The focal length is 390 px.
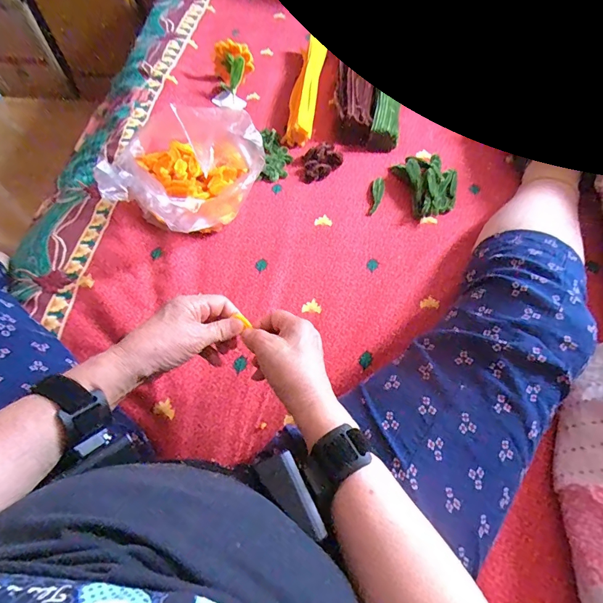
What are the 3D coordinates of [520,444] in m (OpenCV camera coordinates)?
(0.194, 0.127, 0.348)

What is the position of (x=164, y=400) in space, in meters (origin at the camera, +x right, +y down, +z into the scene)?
(-0.168, 0.121, 0.479)

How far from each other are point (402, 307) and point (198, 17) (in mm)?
790

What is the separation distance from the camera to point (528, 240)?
478mm

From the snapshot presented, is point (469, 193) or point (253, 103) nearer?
point (469, 193)

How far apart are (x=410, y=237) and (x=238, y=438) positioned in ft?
1.222

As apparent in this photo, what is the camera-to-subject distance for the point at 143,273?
1.864ft

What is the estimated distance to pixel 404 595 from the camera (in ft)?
0.790

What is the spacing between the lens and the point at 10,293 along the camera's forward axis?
0.562 meters

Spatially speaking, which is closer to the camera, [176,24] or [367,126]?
[367,126]

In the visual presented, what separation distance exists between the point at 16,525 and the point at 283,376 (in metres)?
0.201

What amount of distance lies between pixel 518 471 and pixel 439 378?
103mm

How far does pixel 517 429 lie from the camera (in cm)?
34.9

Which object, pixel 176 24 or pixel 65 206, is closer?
pixel 65 206

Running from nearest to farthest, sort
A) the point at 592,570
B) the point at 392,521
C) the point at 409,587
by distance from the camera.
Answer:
the point at 409,587, the point at 392,521, the point at 592,570

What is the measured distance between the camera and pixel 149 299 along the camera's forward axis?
1.802ft

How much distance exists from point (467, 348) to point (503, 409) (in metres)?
0.062

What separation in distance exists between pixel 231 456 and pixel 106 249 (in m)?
0.354

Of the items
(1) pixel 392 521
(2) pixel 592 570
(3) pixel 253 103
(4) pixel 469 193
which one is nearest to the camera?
(1) pixel 392 521

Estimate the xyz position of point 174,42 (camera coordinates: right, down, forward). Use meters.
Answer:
(-0.254, -0.518, 0.783)

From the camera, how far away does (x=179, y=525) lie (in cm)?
22.7

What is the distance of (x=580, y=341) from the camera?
37.1 cm

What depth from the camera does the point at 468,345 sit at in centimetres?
38.1
